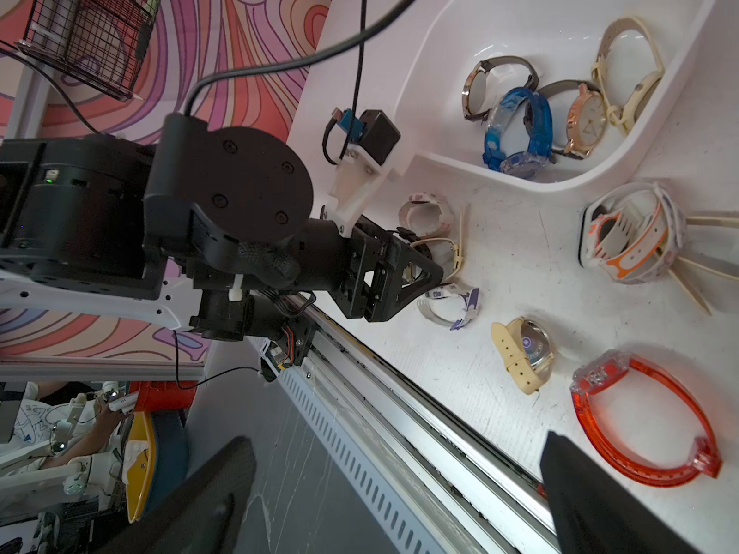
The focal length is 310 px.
In the image from the wrist camera, what shift lines the gripper up on the blue watch seen at (523, 164)? No need to be exact. Use a full sentence.
To face the blue watch seen at (523, 164) head-on, the hand should translate 10 cm right and 5 cm up.
left or right of the gripper, the orange watch seen at (593, 377)? Use a full sentence.
The orange watch seen at (593, 377) is positioned to the gripper's right.
How far back from the lens is the orange watch seen at (593, 377)? No need to be exact. Use a full sentence.
The orange watch seen at (593, 377) lies at roughly 20 cm from the camera.
How far does the hand have to reach forward to get level with the blue watch seen at (523, 164)? No need to be exact. Use a full sentence.
To be level with the blue watch seen at (523, 164), the gripper must still advance 22 cm.
